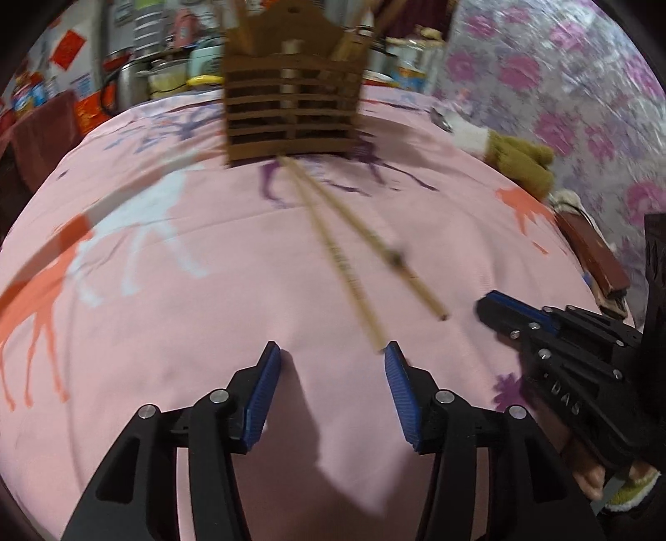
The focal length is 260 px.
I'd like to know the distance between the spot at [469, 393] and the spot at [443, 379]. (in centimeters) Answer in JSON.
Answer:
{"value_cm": 1.9}
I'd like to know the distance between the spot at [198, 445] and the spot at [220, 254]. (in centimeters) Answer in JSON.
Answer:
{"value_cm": 13.1}
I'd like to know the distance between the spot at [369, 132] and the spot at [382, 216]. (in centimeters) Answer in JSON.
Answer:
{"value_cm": 20.8}
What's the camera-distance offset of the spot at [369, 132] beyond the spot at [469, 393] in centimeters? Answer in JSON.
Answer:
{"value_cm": 20.9}
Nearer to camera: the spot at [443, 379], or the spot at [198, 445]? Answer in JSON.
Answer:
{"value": "spot at [198, 445]"}
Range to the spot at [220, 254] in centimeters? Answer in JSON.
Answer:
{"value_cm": 16.0}
